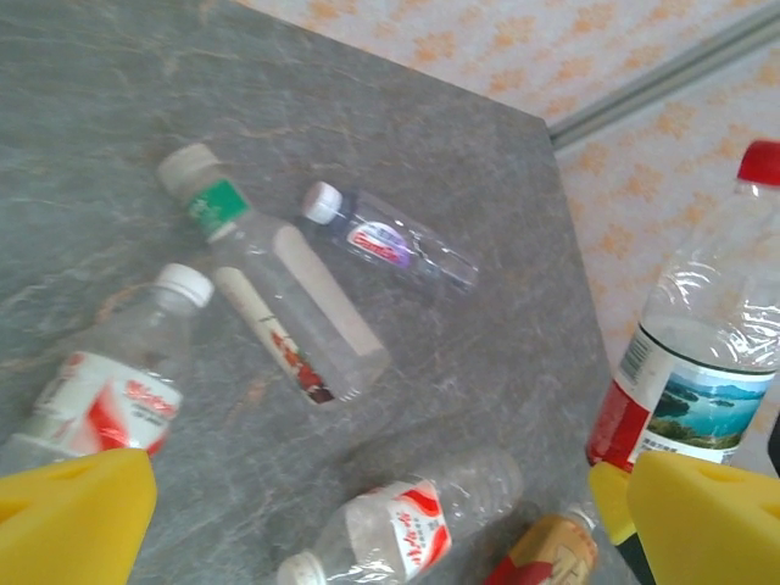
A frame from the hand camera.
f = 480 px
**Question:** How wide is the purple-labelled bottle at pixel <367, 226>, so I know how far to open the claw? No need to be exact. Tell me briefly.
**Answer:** roughly 50 mm

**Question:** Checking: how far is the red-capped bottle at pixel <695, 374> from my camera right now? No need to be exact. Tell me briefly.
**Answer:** About 233 mm.

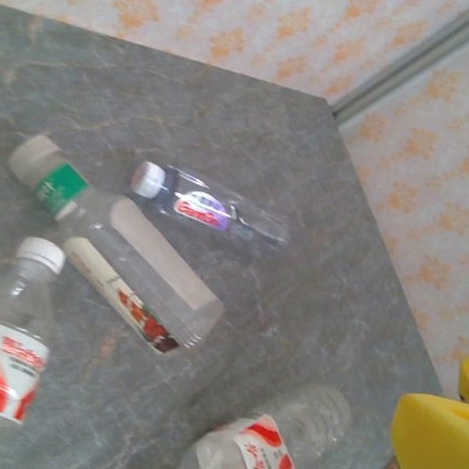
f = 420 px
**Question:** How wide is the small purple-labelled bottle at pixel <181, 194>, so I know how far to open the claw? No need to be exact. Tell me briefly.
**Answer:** roughly 45 mm

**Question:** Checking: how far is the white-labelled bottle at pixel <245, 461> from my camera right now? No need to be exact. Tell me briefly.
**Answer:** About 318 mm.

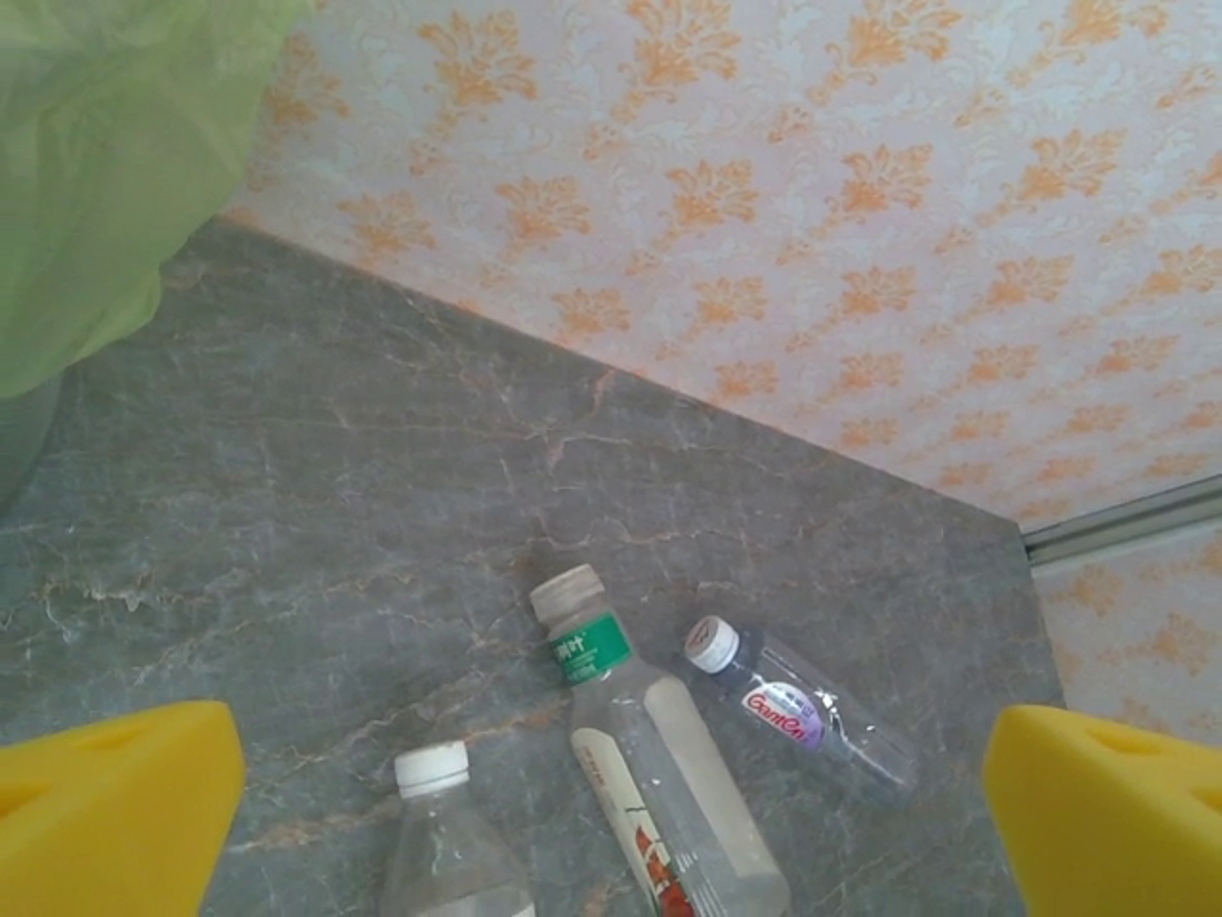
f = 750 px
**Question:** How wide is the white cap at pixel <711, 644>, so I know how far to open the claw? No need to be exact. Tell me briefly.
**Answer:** roughly 32 mm

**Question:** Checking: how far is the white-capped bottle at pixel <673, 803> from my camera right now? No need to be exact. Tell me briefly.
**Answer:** About 377 mm.

